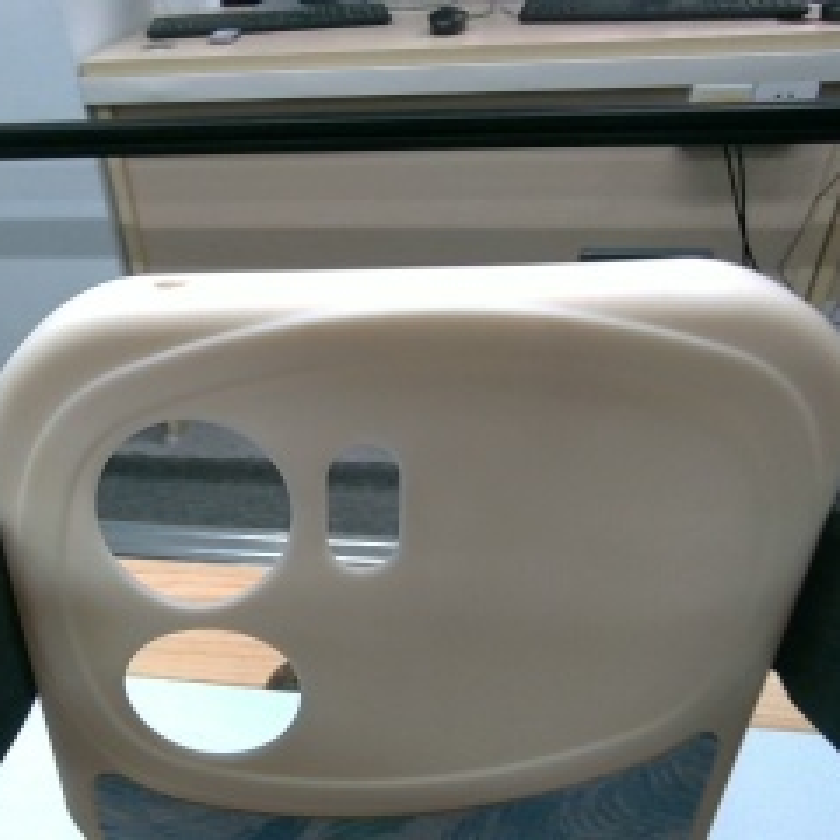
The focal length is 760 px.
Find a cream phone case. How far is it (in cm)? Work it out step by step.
Location: (432, 540)
Edges: (5, 551), (810, 551)
Span in the image = 810 - 5 = 805 px
Real span ≈ 8.1 cm
Distance = focal length * real span / span in the image = 760 * 8.1 / 805 = 7.6 cm
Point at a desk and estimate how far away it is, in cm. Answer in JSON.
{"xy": [502, 36], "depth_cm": 118.4}
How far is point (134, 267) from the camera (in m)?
1.433
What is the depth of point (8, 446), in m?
0.071
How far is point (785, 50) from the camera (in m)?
1.061
